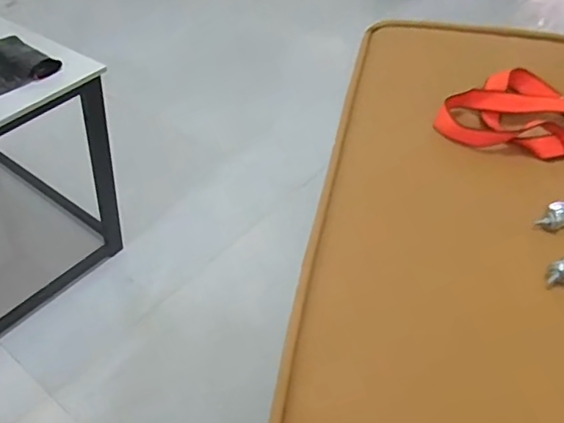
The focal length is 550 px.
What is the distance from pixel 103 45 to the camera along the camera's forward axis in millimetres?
2477

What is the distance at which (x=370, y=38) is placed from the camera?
1.208 metres

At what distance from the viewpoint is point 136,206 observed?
1.310 m

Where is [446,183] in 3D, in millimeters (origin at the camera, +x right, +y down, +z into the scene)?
(235, -40, 914)

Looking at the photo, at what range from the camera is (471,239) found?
0.821 meters

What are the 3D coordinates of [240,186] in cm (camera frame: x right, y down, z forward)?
(-10.8, -6.0, 135.1)

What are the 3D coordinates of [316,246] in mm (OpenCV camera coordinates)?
(45, 53, 847)

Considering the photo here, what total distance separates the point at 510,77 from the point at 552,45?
0.151 metres

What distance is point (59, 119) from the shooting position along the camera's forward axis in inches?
48.65

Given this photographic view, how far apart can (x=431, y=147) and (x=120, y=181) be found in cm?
77.5

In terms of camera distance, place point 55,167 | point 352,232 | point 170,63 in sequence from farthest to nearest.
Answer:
point 170,63 > point 55,167 > point 352,232

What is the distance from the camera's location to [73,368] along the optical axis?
102.1 centimetres

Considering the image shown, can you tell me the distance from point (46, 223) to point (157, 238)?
33.7 cm

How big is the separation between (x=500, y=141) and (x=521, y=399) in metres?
0.434

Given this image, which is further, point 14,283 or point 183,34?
point 183,34

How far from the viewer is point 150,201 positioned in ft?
4.357

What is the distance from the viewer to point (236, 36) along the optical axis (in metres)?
2.712

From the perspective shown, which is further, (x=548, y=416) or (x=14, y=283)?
(x=14, y=283)

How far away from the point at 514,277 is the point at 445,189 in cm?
17.3

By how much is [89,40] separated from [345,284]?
2.101 metres

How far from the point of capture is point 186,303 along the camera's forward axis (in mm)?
1064

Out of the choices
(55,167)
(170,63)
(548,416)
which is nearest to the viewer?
(548,416)

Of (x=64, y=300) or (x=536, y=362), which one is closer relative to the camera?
(x=536, y=362)
